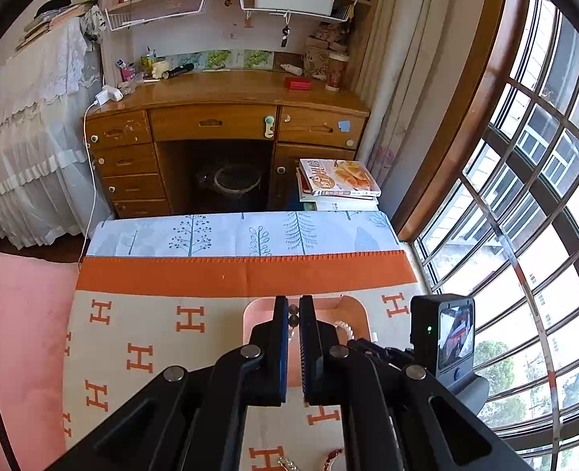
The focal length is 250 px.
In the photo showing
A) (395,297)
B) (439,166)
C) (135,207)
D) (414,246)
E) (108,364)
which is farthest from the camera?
(135,207)

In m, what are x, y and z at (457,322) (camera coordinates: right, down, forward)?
(0.138, 0.071, 0.159)

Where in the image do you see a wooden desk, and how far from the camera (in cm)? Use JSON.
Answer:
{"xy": [226, 122], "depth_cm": 81.7}

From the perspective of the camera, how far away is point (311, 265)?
0.432m

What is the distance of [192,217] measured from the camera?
0.472 m

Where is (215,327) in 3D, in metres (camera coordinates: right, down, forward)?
(-0.111, 0.139, 0.340)

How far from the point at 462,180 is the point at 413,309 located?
28.54 inches

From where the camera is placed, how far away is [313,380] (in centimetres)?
6.7

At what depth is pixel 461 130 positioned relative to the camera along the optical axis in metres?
0.563

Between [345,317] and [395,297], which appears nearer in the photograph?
[345,317]

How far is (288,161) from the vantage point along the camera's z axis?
0.972 m

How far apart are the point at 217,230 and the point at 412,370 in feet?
1.432

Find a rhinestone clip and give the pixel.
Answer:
[292, 470]

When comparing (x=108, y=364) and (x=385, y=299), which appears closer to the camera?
(x=108, y=364)

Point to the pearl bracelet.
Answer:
[346,328]

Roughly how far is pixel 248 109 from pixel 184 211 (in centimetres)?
70.3

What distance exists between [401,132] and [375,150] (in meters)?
0.142

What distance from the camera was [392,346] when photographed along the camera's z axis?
34.8cm

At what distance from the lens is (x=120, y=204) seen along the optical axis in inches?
40.95

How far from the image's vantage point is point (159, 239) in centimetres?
42.7
